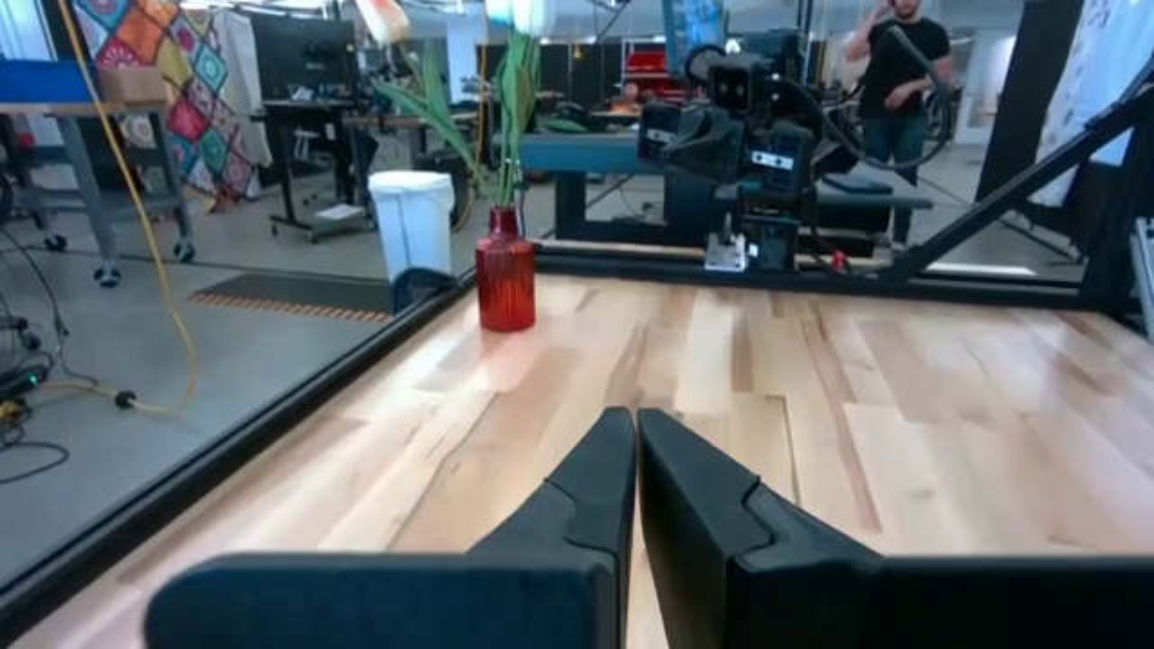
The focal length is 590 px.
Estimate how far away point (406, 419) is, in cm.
44.5
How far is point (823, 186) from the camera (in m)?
1.039
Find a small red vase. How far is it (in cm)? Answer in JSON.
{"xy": [507, 296], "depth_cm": 59.5}
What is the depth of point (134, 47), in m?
4.518
